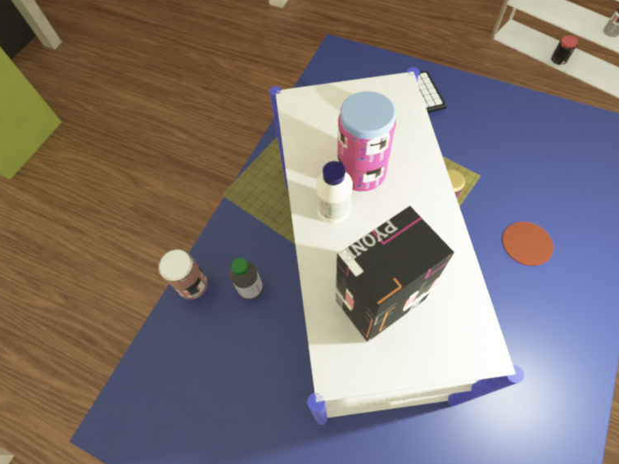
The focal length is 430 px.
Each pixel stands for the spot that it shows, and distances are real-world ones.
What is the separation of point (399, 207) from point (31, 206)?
6.720 ft

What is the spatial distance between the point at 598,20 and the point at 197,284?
237.5cm

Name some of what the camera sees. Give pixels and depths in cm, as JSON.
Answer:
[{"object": "can", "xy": [183, 273], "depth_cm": 81.8}, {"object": "box", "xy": [390, 272], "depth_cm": 43.5}, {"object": "jar", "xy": [366, 138], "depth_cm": 55.0}, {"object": "coaster", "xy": [527, 244], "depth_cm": 94.0}]

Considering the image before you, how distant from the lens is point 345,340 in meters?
0.563

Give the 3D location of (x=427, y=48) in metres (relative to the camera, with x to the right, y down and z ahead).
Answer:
(0.658, -1.020, 2.420)

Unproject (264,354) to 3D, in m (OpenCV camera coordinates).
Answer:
(-0.089, 0.244, 0.863)

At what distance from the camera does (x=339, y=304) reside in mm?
578

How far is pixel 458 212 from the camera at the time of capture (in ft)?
2.100

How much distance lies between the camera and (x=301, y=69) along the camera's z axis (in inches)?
94.35

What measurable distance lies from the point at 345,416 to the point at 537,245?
1.779ft

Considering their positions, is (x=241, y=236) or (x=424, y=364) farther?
(x=241, y=236)

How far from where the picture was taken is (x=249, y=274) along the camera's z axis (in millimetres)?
827

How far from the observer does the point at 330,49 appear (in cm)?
124.2

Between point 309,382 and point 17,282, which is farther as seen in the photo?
point 17,282

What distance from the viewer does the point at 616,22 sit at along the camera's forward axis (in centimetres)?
202.6

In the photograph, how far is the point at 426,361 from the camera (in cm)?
54.7

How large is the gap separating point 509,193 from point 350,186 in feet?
1.912
